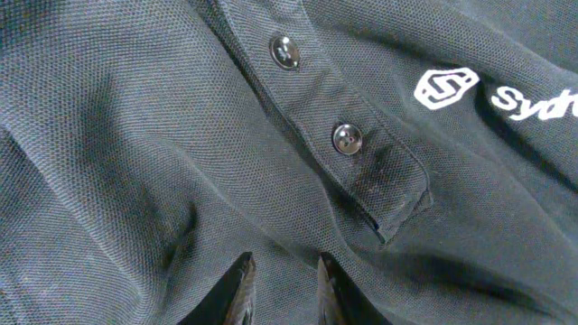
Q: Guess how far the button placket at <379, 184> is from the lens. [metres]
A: 0.111 m
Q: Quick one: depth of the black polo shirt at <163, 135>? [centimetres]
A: 9.4 cm
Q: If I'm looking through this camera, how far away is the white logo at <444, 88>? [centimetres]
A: 12.0 cm
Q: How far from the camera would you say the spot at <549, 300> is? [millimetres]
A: 149 mm
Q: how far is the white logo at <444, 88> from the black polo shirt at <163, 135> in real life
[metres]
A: 0.110 m
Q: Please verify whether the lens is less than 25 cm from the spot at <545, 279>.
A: Yes
